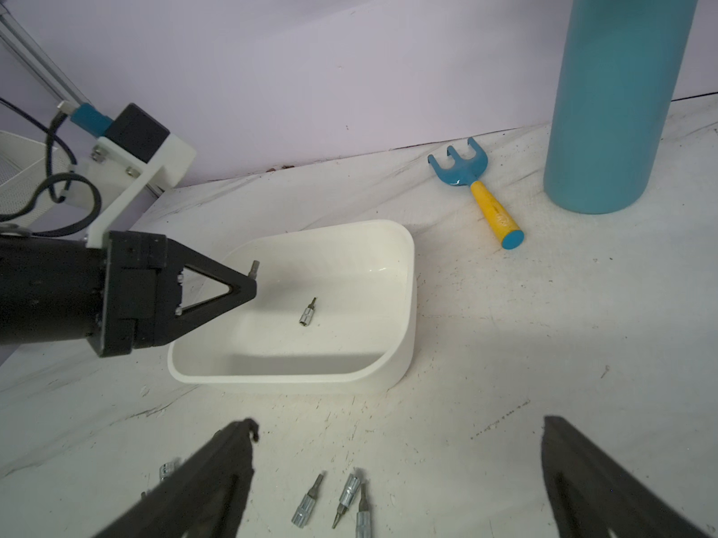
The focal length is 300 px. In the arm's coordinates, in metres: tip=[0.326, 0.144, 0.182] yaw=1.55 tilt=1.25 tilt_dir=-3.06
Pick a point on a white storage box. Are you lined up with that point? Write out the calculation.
White storage box: at (387, 373)
Where the gripper would land if lowered straight down: (462, 514)
Offset right in the picture ≈ -0.040 m
Offset up in the picture ≈ 0.078 m
Picture right, in the arm's axes = (cos(yaw), sin(yaw)) = (cos(1.55), sin(1.55)) = (0.021, 1.000)
Picture up, in the arm's axes = (-sin(yaw), cos(yaw)) = (-1.000, 0.021)
Move = offset right * picture right + offset up * picture up = -0.040 * (0.021, 1.000) + 0.078 * (-1.000, 0.021) = (-0.079, -0.038) m
Goal = tip + move = (0.326, 0.144) + (-0.079, -0.038) = (0.247, 0.106) m
Distance to move = sqrt((-0.079)^2 + (-0.038)^2) = 0.088 m
Lined up (within 0.02 m)? 0.088 >= 0.02, so no
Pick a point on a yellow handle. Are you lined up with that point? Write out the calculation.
Yellow handle: at (479, 196)
Where the gripper would land if lowered straight down: (462, 514)
Offset right in the picture ≈ 0.069 m
Offset up in the picture ≈ 0.282 m
Picture right, in the arm's axes = (cos(yaw), sin(yaw)) = (cos(1.55), sin(1.55)) = (0.021, 1.000)
Picture up, in the arm's axes = (-sin(yaw), cos(yaw)) = (-1.000, 0.021)
Move = offset right * picture right + offset up * picture up = 0.069 * (0.021, 1.000) + 0.282 * (-1.000, 0.021) = (-0.281, 0.075) m
Goal = tip + move = (0.326, 0.144) + (-0.281, 0.075) = (0.045, 0.219) m
Distance to move = sqrt((-0.281)^2 + 0.075^2) = 0.291 m
Lined up (within 0.02 m)? 0.291 >= 0.02, so no
